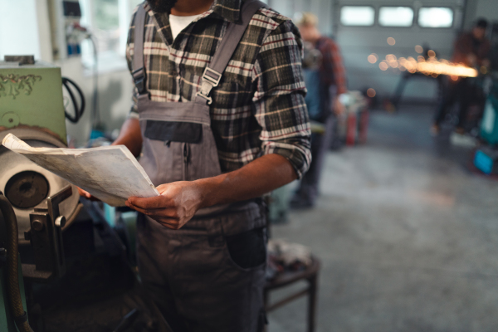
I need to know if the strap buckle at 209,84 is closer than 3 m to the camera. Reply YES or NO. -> YES.
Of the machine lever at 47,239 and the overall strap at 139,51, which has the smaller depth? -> machine lever
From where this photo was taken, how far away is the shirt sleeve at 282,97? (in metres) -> 1.5
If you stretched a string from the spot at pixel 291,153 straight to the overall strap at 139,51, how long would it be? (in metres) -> 0.5
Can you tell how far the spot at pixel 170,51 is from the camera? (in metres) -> 1.6
